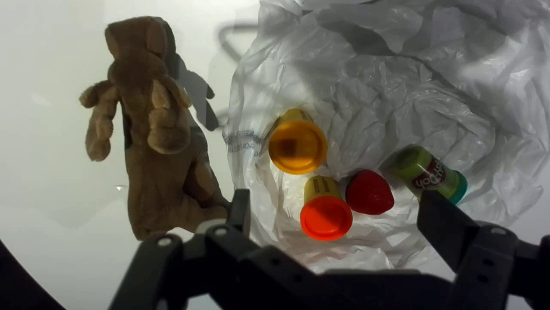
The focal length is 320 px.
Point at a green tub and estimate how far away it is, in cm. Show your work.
Pixel: (426, 172)
Endpoints: (415, 195), (439, 160)
Apparent span = √((439 - 415)² + (195 - 160)²) = 42 px
Physical span ≈ 4.0 cm
Distance from the camera = focal length × physical span / apparent span = 320 × 4.0 / 42 = 30.5 cm
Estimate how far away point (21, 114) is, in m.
0.325
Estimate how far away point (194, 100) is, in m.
0.310
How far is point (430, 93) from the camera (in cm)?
29.6
